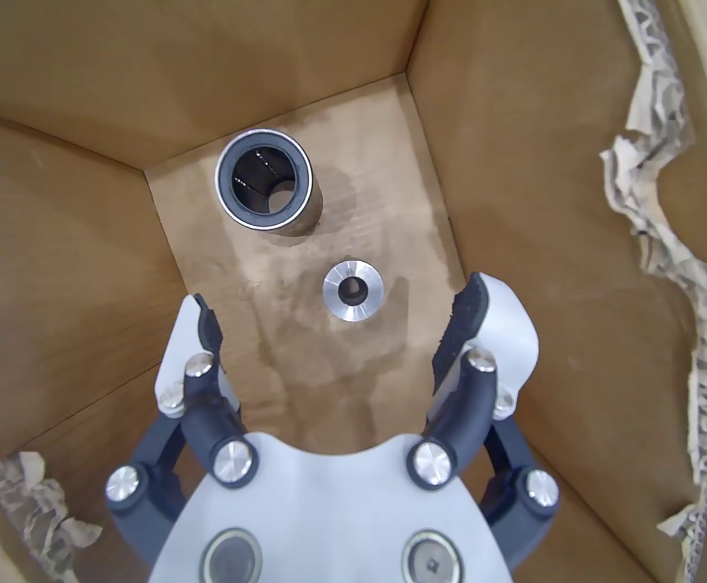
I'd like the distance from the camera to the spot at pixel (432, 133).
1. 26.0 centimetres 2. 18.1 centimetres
2. 18.1 centimetres
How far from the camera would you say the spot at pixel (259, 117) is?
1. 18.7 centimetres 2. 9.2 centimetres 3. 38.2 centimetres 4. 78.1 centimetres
1. 18.7 centimetres
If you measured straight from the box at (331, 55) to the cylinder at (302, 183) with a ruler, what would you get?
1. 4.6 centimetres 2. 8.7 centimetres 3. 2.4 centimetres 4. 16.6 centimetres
2. 8.7 centimetres
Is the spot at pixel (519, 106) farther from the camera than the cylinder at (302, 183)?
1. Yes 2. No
2. No
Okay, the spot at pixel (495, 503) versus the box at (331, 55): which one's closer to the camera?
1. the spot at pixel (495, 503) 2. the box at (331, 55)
1. the spot at pixel (495, 503)
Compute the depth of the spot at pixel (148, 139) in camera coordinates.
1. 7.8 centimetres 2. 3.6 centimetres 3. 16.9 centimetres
3. 16.9 centimetres
